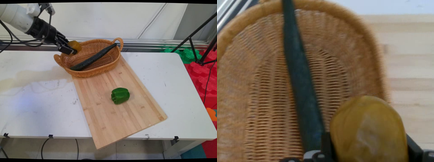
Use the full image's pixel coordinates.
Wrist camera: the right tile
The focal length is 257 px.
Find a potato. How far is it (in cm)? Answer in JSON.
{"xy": [369, 139], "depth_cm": 14.4}
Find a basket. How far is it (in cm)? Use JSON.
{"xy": [235, 126], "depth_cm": 38.8}
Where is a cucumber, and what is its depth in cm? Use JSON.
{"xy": [301, 84], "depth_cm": 37.5}
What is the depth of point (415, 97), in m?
0.423
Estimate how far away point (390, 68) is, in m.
0.447
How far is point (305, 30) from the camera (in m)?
0.454
